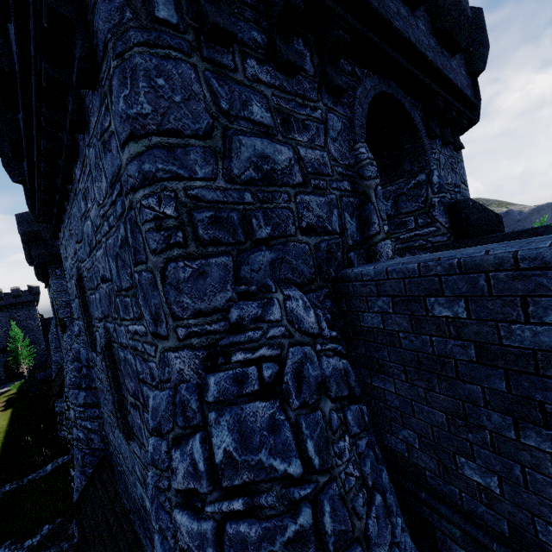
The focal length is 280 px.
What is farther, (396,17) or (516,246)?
(396,17)

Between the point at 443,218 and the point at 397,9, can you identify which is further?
the point at 443,218

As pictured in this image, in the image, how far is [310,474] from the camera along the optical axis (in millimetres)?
2197

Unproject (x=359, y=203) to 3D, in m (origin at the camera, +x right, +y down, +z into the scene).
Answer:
(1.31, -1.15, 4.36)

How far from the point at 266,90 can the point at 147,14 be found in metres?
1.34

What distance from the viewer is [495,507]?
2.35 m

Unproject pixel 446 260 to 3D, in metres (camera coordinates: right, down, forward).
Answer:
(1.45, -0.14, 2.36)

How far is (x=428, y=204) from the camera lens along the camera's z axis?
6.59m

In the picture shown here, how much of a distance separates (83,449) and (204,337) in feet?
29.6

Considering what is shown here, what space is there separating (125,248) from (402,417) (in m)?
3.76

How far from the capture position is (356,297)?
3.43m

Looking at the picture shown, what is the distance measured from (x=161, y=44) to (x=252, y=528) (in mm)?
4104

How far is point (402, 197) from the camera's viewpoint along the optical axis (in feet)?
23.0

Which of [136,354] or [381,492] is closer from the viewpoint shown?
[381,492]

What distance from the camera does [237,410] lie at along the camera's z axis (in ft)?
7.47

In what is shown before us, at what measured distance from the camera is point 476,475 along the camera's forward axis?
2.45 m

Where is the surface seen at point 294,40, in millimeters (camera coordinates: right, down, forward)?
(253, -3210, 3770)

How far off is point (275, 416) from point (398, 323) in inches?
62.3

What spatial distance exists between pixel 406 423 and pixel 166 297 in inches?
114

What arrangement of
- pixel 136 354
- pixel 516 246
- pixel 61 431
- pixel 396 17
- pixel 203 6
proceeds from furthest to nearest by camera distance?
pixel 61 431 → pixel 396 17 → pixel 136 354 → pixel 203 6 → pixel 516 246

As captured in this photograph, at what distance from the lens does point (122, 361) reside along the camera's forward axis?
4496 millimetres

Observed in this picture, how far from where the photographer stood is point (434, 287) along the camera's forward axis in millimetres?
2482

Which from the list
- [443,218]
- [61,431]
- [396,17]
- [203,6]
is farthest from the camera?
[61,431]
